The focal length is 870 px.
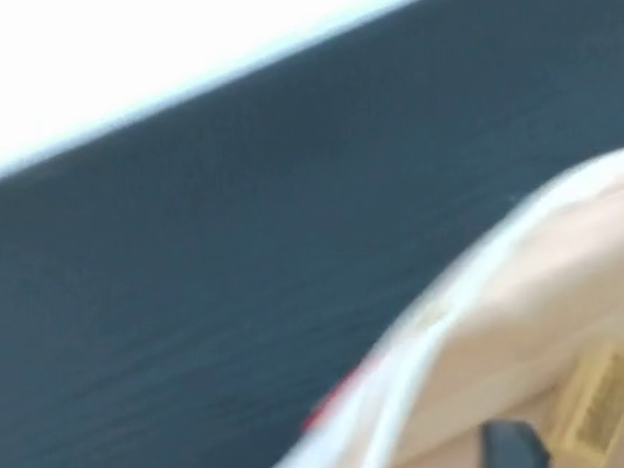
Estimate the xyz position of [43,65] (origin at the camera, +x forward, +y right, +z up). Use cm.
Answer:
(39.5, -11.7, 7.4)

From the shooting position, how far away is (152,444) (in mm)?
312

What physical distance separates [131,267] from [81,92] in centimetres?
10.9

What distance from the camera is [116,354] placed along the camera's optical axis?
12.95 inches

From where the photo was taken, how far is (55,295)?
34.6 centimetres

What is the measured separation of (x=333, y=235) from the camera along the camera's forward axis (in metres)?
0.328

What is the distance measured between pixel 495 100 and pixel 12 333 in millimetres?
208

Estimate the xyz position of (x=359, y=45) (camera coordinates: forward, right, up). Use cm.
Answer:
(36.6, 2.0, 7.9)

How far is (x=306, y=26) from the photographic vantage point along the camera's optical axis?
37.8 centimetres

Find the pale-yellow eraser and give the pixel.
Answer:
[598, 403]

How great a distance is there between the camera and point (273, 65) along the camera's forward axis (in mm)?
372

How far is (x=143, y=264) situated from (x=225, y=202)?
40mm

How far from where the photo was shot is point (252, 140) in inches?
14.02

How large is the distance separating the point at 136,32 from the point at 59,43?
0.107 ft

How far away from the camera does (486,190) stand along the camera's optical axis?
0.327 metres
